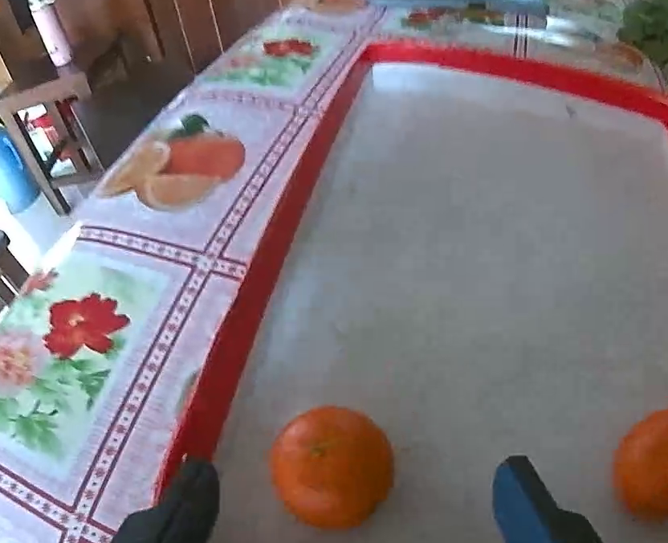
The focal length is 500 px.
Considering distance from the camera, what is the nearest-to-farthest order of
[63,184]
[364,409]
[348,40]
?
1. [364,409]
2. [348,40]
3. [63,184]

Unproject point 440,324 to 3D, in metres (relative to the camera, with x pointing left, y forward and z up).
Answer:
(-0.041, 0.186, -0.020)

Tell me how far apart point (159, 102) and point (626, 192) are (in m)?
0.957

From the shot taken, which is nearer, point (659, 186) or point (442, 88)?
point (659, 186)

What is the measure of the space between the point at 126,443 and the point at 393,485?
0.099 metres

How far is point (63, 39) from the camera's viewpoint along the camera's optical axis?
1106 mm

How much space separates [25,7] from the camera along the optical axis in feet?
4.547

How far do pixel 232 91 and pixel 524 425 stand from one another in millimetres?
258

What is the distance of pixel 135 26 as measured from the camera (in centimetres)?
123.6

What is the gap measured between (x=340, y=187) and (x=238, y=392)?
0.116 metres

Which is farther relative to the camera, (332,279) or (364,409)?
(332,279)

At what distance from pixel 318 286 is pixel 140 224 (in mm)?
98

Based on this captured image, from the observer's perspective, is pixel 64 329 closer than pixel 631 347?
No

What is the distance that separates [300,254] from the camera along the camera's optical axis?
0.696ft

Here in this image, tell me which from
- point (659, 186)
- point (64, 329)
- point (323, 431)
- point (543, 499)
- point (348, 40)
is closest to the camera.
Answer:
point (543, 499)

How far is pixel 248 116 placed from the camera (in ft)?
0.925

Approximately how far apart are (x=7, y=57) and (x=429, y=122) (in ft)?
6.393

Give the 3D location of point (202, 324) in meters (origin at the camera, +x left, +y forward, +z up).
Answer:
(0.054, 0.196, -0.021)

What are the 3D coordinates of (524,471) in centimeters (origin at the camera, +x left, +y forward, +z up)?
(-4.2, 9.7, -4.4)

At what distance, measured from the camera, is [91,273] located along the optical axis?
213 millimetres

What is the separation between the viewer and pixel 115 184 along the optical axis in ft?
0.828

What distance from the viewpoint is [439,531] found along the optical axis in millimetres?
137

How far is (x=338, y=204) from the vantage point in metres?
0.233
